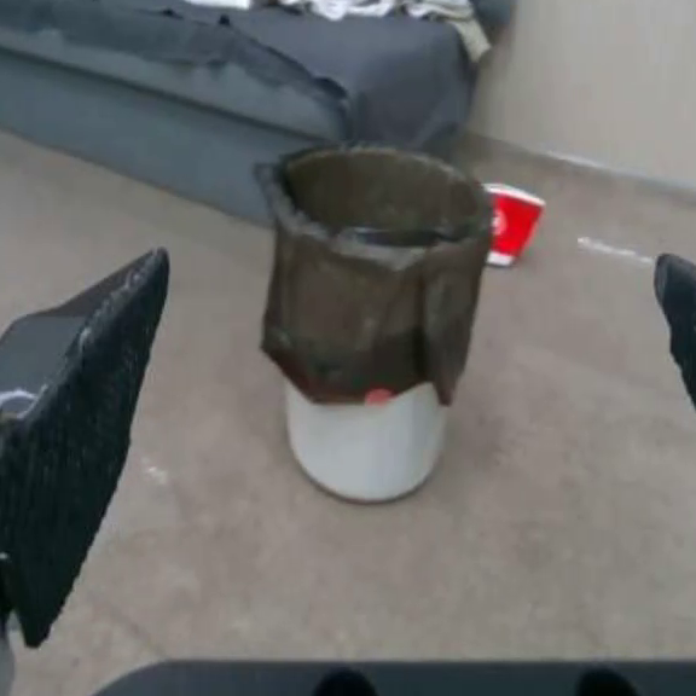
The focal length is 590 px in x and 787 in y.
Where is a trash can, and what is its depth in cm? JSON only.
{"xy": [375, 370], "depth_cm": 58.2}
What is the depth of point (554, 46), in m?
1.53
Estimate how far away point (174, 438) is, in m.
0.72
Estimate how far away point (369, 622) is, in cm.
55.1
